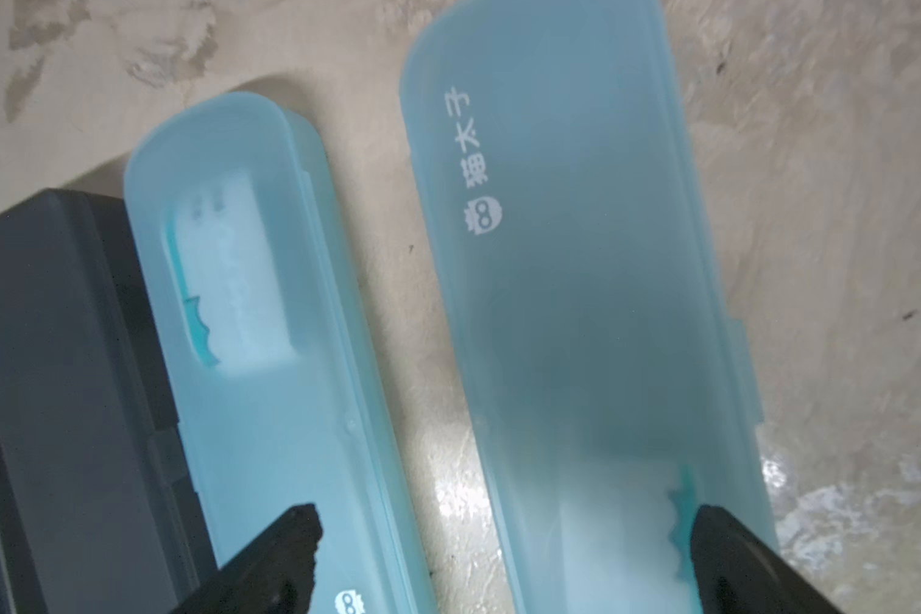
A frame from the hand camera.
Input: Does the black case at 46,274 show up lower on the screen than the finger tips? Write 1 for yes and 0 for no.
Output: 0
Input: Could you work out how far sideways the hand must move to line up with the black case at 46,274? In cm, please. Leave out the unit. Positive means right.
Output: -17.2
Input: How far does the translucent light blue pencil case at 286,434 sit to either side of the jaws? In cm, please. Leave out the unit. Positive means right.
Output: -7.6
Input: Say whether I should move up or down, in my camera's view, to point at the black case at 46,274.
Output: up
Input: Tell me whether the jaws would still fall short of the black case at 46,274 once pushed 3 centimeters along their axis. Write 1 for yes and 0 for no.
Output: 1
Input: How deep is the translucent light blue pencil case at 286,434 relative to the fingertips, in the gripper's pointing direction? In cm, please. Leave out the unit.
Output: 4.5
